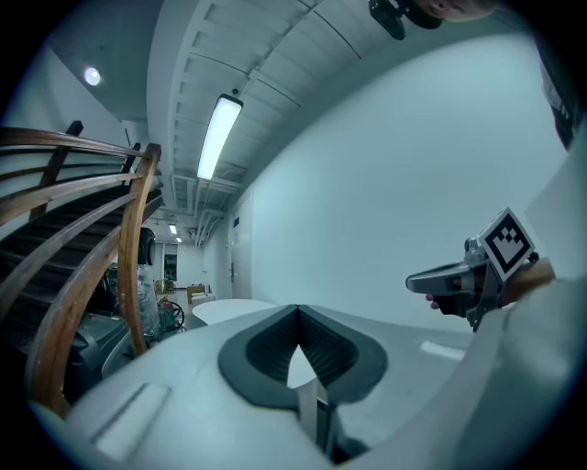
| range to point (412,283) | 19 centimetres |
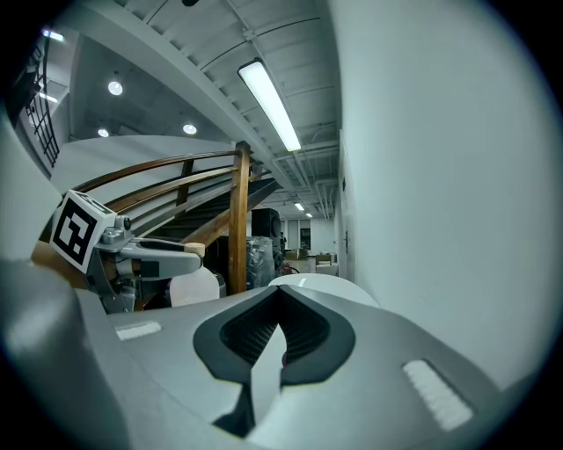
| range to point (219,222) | 129 centimetres |
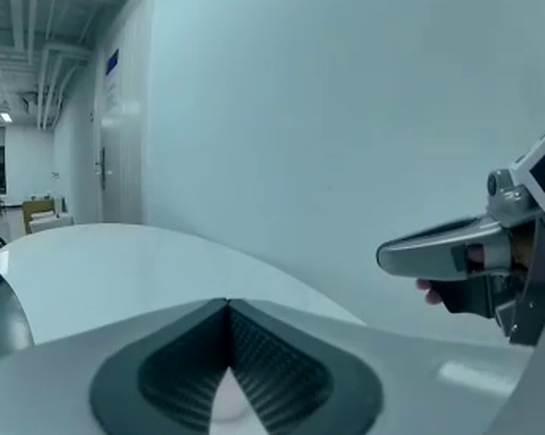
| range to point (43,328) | 26 centimetres |
